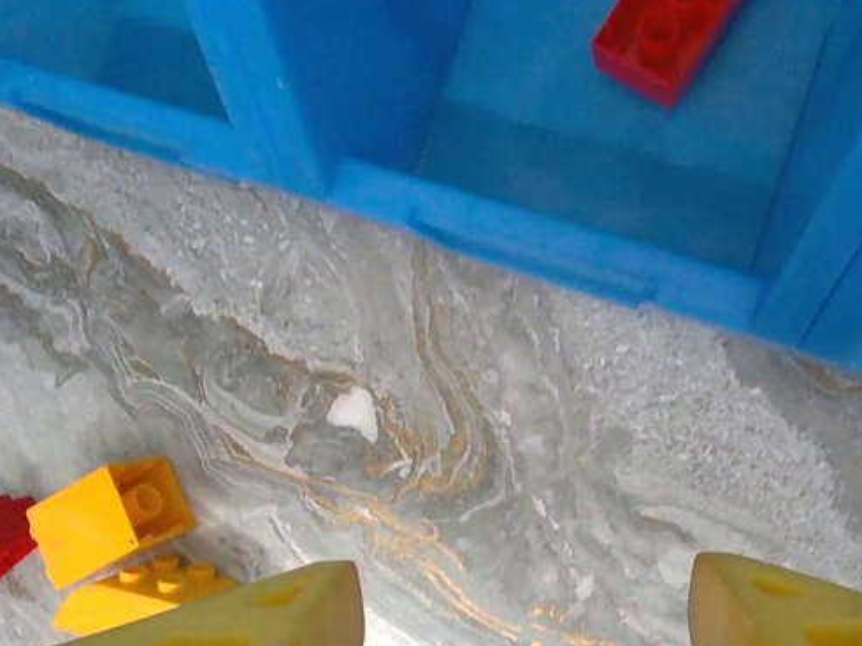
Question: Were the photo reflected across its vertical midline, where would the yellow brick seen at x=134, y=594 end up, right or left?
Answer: right

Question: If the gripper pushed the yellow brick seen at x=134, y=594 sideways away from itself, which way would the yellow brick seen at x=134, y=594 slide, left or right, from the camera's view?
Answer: left

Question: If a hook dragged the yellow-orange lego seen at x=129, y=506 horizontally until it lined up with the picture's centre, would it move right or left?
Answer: right

